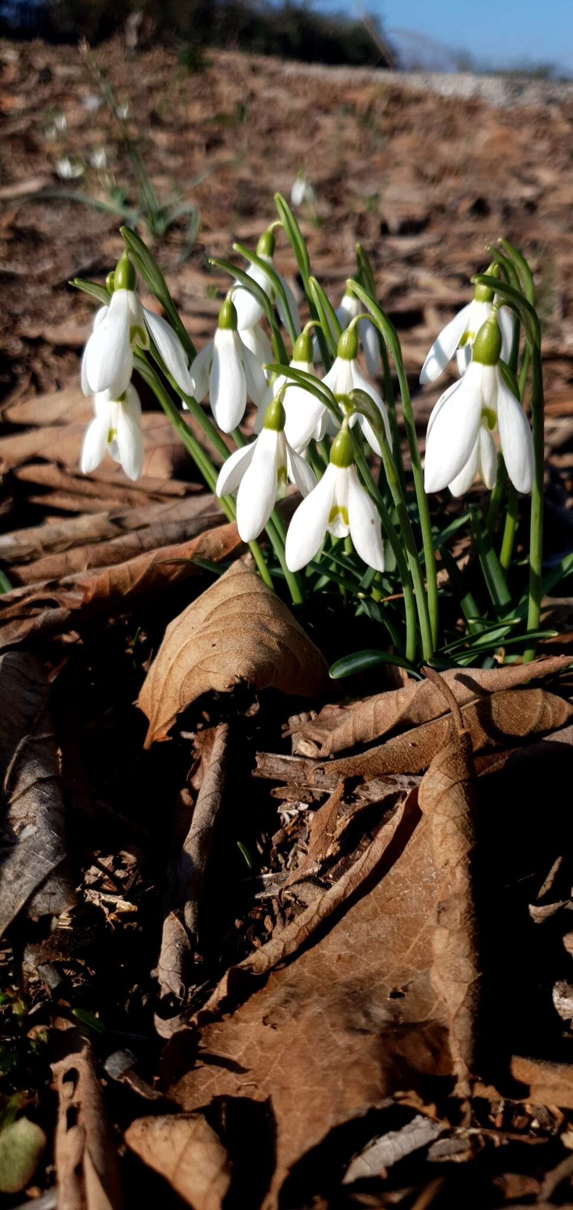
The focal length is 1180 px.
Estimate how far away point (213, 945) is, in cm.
29.1
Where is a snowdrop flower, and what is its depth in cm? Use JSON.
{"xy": [478, 423], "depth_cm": 28.7}
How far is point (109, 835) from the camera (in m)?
0.315
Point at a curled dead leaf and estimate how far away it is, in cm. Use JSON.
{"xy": [229, 650], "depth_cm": 31.8}
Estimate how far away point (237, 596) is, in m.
0.329
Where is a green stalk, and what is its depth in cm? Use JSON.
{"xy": [412, 454], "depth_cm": 32.3}
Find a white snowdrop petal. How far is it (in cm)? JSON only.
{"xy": [453, 433], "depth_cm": 28.7}
